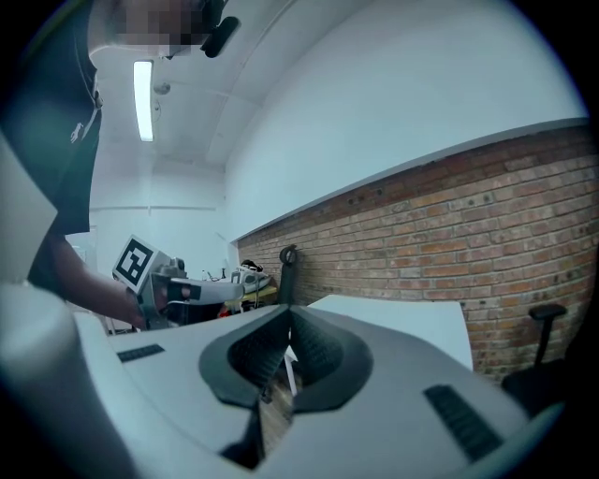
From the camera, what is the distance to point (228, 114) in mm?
1517

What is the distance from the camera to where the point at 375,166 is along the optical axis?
59.3 centimetres

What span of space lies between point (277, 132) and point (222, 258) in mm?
2124

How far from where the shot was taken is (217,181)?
247.0 centimetres

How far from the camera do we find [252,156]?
5.278 ft

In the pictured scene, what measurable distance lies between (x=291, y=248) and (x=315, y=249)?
19.6 centimetres

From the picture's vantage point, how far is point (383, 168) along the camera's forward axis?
1.859 feet

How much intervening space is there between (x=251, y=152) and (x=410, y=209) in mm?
1830

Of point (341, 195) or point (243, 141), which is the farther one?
point (243, 141)

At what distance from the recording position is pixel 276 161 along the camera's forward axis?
1.21 m

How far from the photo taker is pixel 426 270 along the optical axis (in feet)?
1.77

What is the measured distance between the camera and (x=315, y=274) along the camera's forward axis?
3.575 ft

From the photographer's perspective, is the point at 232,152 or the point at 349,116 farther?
the point at 232,152

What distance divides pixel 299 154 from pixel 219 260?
2.15 metres

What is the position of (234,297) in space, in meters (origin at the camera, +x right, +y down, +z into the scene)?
(-0.093, 0.087, 0.192)

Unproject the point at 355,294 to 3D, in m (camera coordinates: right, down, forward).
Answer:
(0.371, 0.356, 0.837)

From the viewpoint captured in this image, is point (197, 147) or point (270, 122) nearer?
point (270, 122)

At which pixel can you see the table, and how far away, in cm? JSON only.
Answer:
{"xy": [394, 318], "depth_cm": 49.6}
